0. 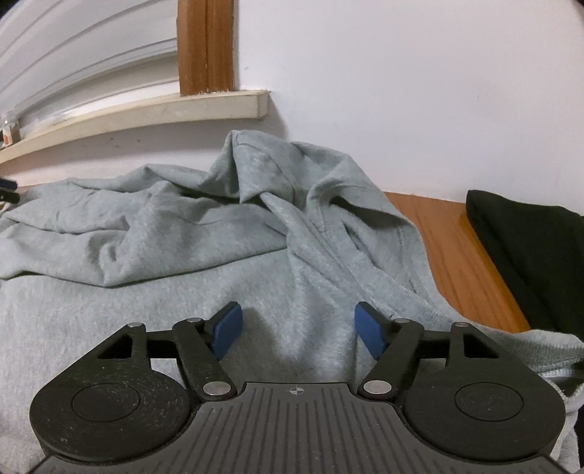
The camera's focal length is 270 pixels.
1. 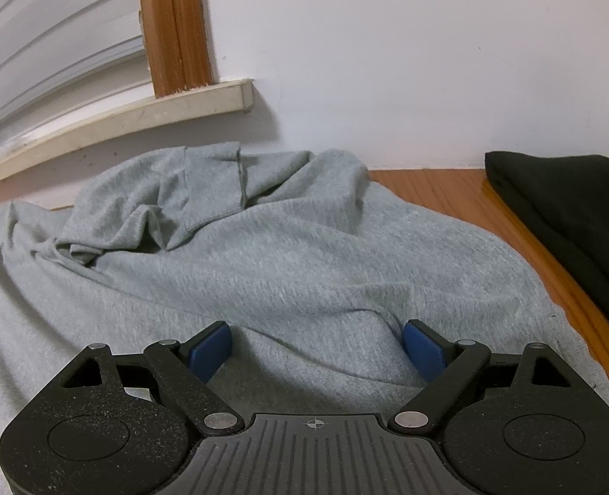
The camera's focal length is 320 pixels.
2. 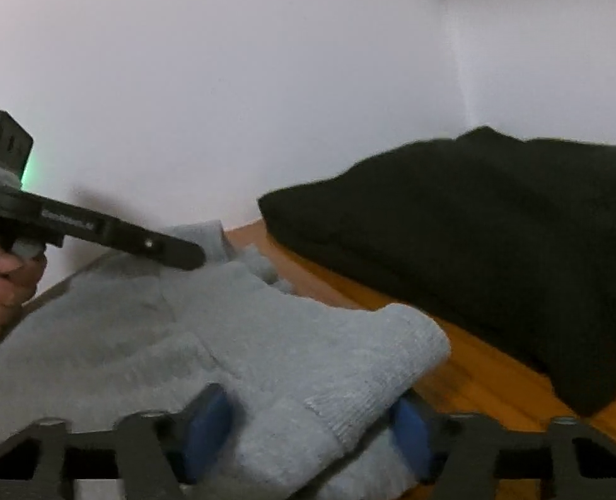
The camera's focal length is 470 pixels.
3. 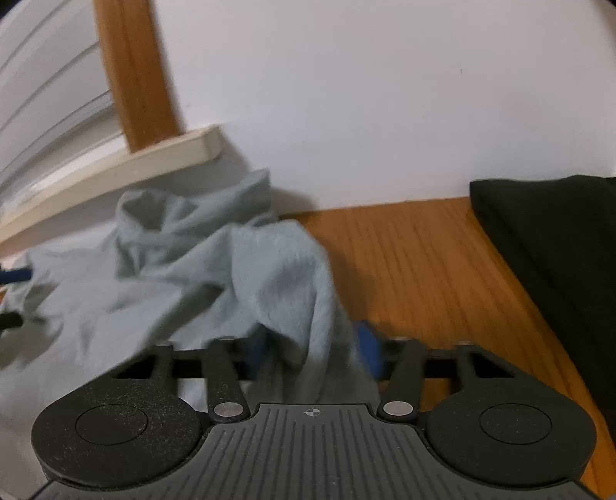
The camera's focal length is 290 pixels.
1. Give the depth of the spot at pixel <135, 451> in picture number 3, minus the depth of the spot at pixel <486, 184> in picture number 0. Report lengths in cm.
-25 centimeters
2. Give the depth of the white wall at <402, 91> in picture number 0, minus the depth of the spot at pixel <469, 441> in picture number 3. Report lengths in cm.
20 centimeters
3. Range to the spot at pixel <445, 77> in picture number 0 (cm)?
Approximately 23 centimeters
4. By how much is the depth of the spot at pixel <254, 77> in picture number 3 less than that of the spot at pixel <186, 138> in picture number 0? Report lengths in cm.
7 centimeters
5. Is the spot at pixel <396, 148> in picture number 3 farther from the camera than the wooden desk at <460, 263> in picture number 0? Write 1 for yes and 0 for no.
1
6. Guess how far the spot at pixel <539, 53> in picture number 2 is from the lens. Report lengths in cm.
Approximately 43 centimeters
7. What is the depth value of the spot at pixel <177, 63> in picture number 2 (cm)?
Approximately 44 centimeters
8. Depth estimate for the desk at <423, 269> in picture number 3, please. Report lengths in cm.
Approximately 26 centimeters
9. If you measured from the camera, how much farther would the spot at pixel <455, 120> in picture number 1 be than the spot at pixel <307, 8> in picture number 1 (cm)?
Approximately 6 centimeters
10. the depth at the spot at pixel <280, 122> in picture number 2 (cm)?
Approximately 50 centimeters
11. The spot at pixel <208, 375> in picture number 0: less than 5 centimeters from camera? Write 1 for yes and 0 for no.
0
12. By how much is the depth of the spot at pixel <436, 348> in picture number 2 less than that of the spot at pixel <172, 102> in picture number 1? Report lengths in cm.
13 centimeters
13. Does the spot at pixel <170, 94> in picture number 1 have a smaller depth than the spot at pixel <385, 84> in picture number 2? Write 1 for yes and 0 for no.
1
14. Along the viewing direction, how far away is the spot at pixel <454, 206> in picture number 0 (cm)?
Approximately 31 centimeters
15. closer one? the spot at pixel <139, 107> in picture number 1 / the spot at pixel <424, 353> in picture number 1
The spot at pixel <424, 353> in picture number 1
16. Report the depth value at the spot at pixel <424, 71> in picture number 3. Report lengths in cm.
Approximately 24 centimeters
